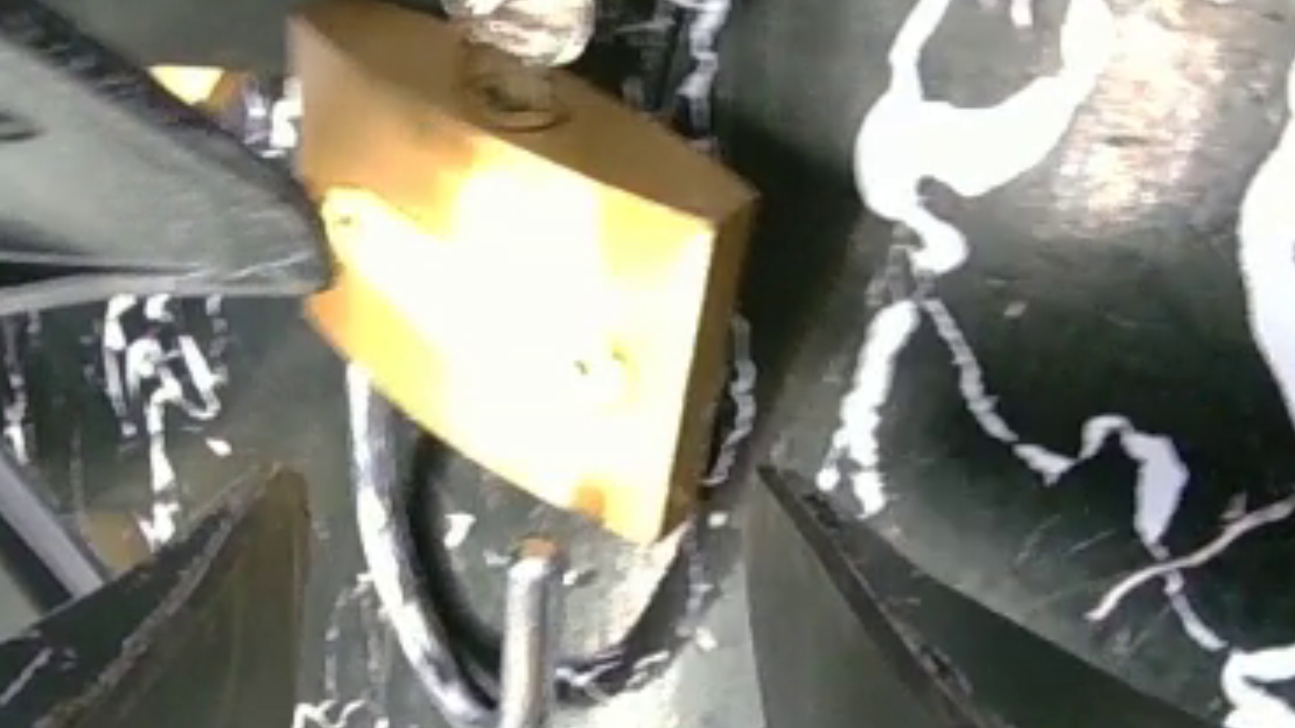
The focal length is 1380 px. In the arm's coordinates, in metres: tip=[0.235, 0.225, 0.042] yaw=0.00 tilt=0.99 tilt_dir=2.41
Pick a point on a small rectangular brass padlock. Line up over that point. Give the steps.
Small rectangular brass padlock: pixel (533, 292)
Where the gripper would land: (643, 442)
Gap right in the picture ≈ -0.012 m
Gap up in the picture ≈ 0.017 m
Picture right, in the arm's axes = (cos(yaw), sin(yaw)) = (cos(0.00), sin(0.00)) = (1.000, 0.000)
Picture up, in the arm's axes = (-sin(yaw), cos(yaw)) = (0.000, 1.000)
Move = gap right × picture right + gap up × picture up = -0.012 × (1.000, 0.000) + 0.017 × (0.000, 1.000) = (-0.012, 0.017) m
New position = tip + move = (0.235, 0.225) + (-0.012, 0.017) = (0.223, 0.242) m
Length of the move = √((-0.012)² + 0.017²) = 0.021 m
Lined up before the move (within 0.02 m)? 0.021 ≥ 0.02, so no
